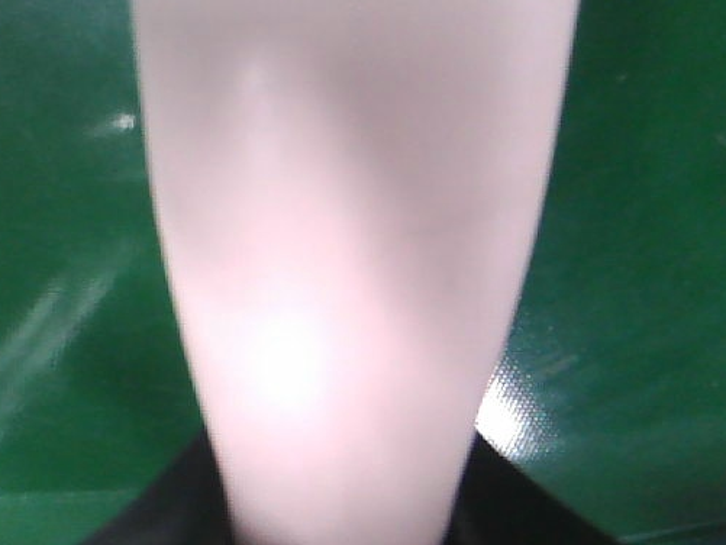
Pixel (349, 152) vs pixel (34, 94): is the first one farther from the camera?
No.

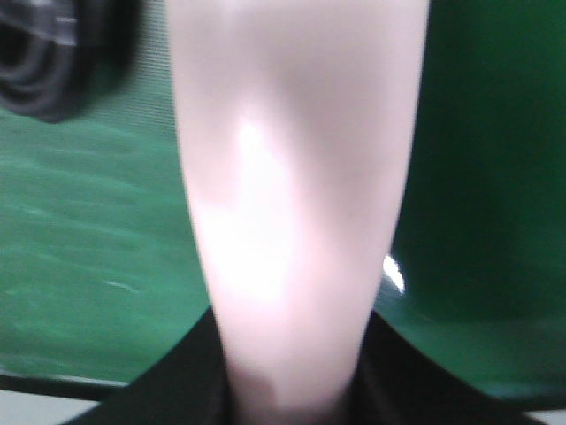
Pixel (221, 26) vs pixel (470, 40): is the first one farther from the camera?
No.

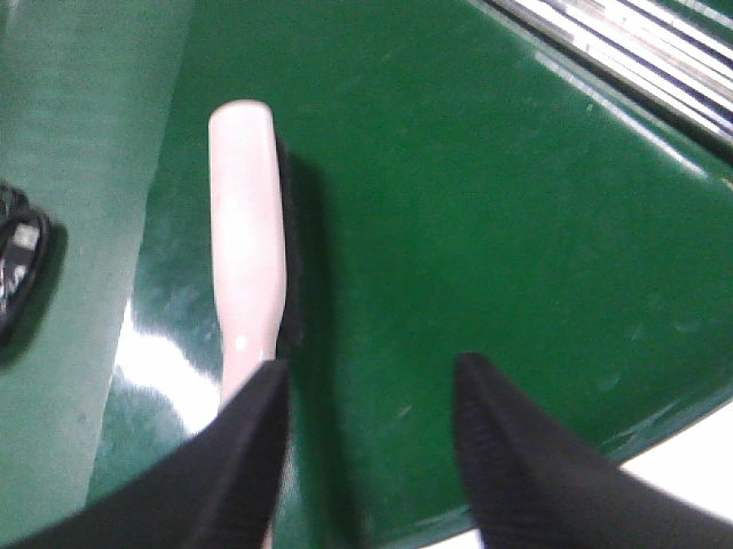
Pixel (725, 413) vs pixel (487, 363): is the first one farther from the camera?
Yes.

